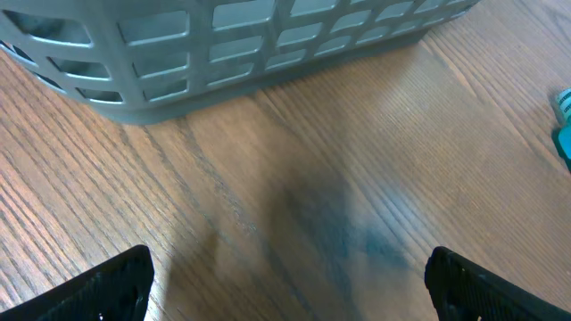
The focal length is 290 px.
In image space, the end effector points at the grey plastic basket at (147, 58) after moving up.
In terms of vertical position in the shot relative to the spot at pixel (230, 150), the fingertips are further down.
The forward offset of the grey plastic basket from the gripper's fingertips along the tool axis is 55 millimeters.
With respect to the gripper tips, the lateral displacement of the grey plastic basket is 57 millimeters left.
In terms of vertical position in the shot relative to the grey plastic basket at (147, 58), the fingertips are further down.
